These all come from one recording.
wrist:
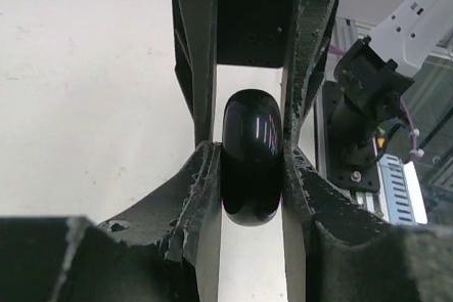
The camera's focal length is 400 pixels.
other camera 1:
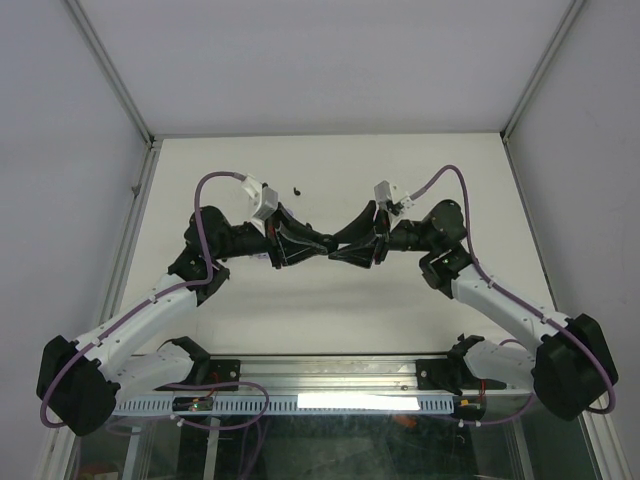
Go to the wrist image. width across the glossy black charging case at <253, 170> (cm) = 2
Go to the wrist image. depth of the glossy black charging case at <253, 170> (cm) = 12
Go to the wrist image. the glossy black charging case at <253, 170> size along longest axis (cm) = 5
